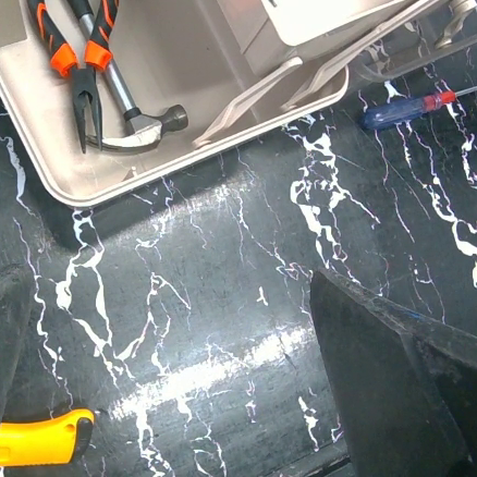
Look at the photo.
How far must I translate sideways so my jaws align with the blue screwdriver in cm? Tell me briefly. Best guess: 21.2 cm right.
How far sideways must you move the gripper to be aligned with the pliers in cm? Tell me briefly. Roughly 8.3 cm left for the pliers.
Estimate how much forward motion is left before the fingertips draw level with the pliers. (in cm) Answer in a sentence. It's 23.8 cm.
